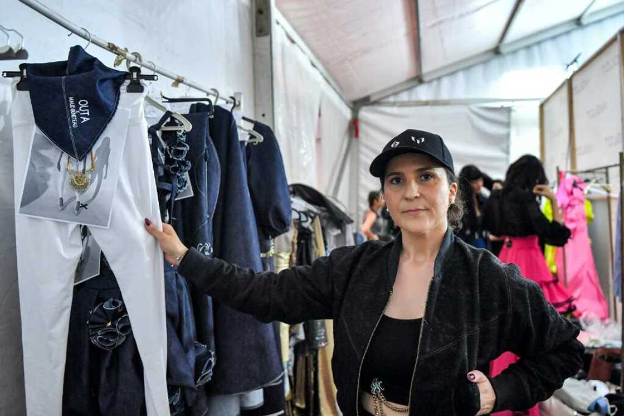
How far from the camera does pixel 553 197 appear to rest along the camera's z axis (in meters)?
2.83

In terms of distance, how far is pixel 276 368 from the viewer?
4.43ft

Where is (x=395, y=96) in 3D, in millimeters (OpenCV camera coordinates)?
(1142, -1532, 6102)

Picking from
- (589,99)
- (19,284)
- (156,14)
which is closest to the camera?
(19,284)

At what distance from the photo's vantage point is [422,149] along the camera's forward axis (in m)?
1.05

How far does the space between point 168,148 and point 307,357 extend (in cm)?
147

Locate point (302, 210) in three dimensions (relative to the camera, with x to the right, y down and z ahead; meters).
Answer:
(-0.05, 0.01, 2.20)

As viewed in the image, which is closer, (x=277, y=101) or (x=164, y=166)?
(x=164, y=166)

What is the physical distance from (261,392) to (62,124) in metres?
0.98

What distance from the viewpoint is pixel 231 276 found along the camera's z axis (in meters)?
1.15

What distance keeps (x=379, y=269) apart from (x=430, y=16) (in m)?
3.31

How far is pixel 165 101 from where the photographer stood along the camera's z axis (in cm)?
135

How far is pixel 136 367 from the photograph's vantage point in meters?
1.00

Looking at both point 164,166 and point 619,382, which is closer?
point 164,166

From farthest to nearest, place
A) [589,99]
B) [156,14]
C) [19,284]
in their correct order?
[589,99], [156,14], [19,284]

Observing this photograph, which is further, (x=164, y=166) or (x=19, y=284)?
(x=164, y=166)

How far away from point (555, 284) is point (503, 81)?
388 centimetres

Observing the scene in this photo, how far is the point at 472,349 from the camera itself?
3.34 feet

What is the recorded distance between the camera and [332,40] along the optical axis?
3590 millimetres

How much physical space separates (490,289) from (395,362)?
0.28 meters

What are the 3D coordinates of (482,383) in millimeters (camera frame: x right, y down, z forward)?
(382, 392, 995)

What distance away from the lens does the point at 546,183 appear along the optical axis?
2857 millimetres

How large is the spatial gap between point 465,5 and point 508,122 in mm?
2445
